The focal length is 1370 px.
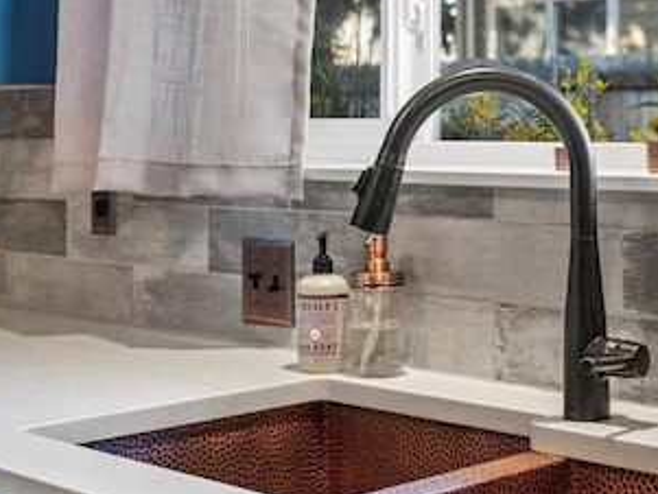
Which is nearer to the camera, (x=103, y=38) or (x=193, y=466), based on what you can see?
(x=193, y=466)

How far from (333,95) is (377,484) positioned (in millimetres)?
744

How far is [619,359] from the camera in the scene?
4.98ft

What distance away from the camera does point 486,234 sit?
1832 millimetres

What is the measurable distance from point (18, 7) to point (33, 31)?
0.05 m

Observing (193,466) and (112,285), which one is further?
(112,285)

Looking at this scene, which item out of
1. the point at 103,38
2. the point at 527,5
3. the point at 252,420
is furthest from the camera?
the point at 527,5

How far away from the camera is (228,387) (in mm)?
1840

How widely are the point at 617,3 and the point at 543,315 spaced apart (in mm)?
1644

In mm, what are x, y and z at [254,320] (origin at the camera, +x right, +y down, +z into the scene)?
(-115, 114, 2195)

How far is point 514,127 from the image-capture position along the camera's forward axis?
2.06m

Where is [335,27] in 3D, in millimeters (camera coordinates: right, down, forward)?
(10, -373, 2328)

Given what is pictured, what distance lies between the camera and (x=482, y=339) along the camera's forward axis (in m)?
1.85

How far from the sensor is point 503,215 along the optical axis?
1.81 meters

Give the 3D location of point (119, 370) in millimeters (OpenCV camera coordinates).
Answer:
(-292, 172, 1988)

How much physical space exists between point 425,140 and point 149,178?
1.39 ft

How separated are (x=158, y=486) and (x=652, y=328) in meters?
0.64

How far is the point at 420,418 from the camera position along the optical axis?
176 centimetres

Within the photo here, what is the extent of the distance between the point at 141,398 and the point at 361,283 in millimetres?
324

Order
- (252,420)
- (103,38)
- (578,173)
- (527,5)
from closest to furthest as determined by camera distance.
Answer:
(578,173), (252,420), (103,38), (527,5)

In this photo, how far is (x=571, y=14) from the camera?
3.24m

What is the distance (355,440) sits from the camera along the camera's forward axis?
6.07ft

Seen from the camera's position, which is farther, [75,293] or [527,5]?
[527,5]
